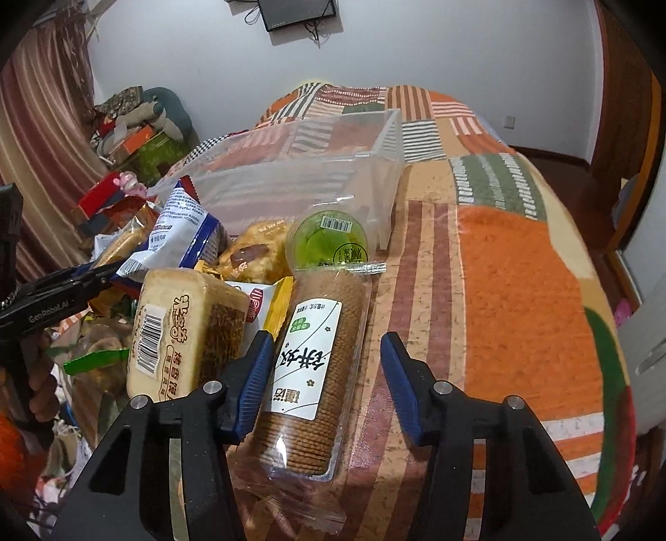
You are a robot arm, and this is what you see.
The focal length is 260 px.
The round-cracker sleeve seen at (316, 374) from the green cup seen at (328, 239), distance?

9.0 cm.

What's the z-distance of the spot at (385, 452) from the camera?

9.2 cm.

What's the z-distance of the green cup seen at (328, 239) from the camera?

16.2 cm.

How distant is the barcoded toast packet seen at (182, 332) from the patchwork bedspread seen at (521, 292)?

19.5 cm.

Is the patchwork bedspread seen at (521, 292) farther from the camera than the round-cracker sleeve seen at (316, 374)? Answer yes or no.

Yes.

